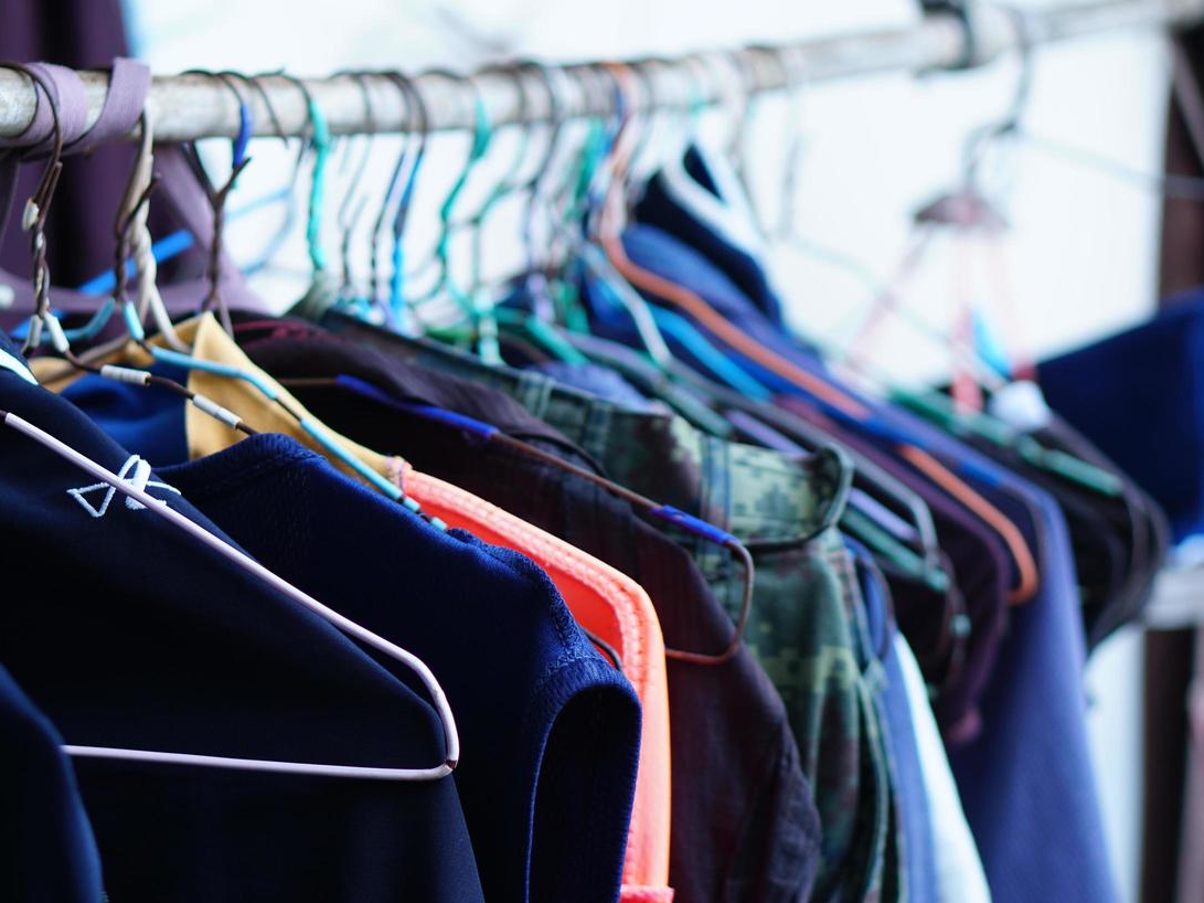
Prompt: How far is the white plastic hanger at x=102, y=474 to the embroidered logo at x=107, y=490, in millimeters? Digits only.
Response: 15

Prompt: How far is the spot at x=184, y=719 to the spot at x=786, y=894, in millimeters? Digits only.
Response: 307

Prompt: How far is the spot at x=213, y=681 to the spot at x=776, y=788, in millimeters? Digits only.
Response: 284

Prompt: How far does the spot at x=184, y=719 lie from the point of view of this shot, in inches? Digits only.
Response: 33.2

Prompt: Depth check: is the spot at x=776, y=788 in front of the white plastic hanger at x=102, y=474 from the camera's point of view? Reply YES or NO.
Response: NO

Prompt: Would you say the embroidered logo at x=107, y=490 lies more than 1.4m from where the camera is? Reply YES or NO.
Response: NO

